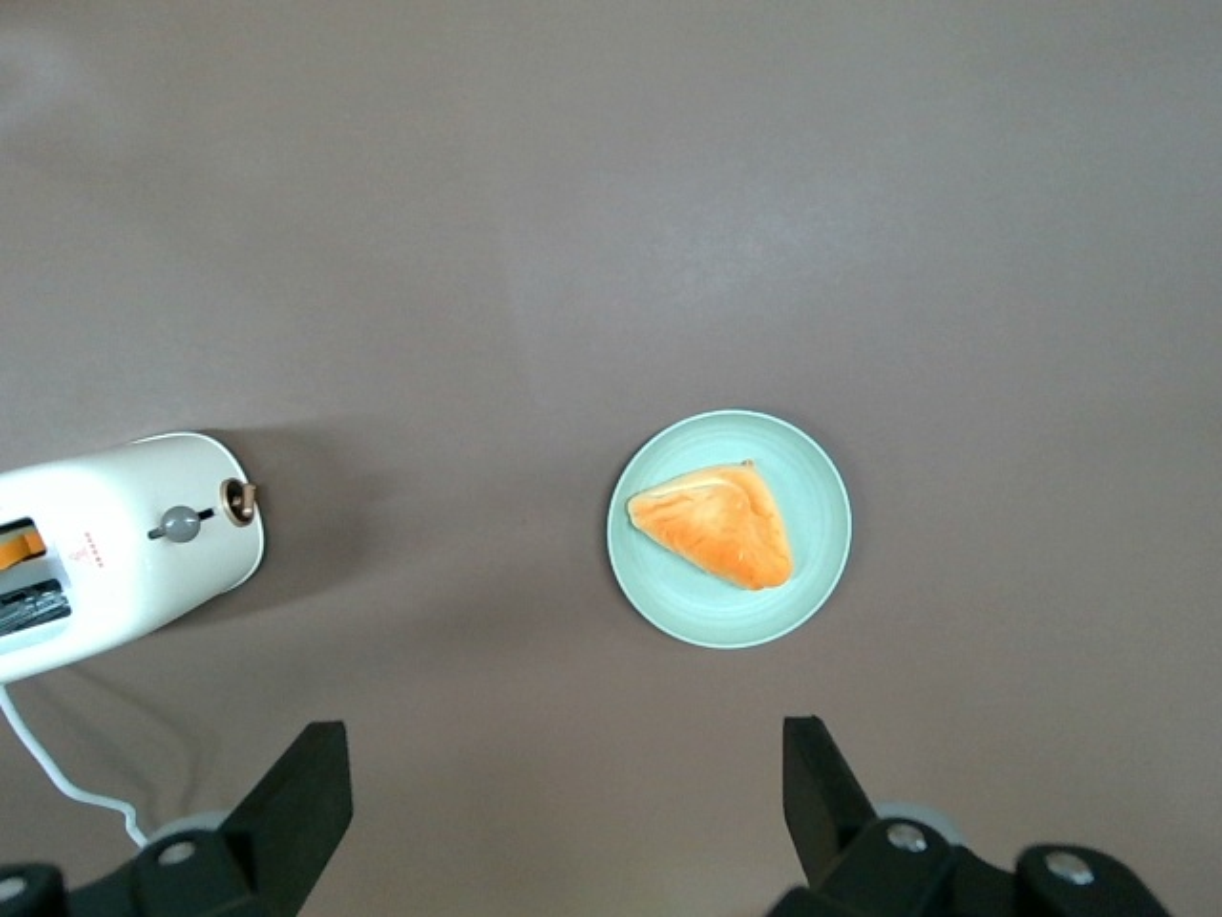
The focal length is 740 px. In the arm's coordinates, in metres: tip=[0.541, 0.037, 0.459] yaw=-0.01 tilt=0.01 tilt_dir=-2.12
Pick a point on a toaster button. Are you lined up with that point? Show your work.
Toaster button: at (182, 526)
Spot straight below the gripper: (614, 447)
Gap right in the image ~ -0.278 m
Gap up in the image ~ -0.026 m
Image right, in the arm's axes = (cos(yaw), sin(yaw)) = (cos(-0.01), sin(-0.01)) = (1.000, -0.010)
Image up, in the arm's axes = (-sin(yaw), cos(yaw)) = (0.010, 1.000)
Move = gap right * image right + gap up * image up = -0.278 * (1.000, -0.010) + (-0.026) * (0.010, 1.000) = (-0.278, -0.023) m
New position = tip + move = (0.541, 0.037) + (-0.278, -0.023) = (0.263, 0.014) m
Distance to move = sqrt((-0.278)**2 + (-0.023)**2) = 0.279 m
Lined up (within 0.02 m)? 0.279 >= 0.02, so no
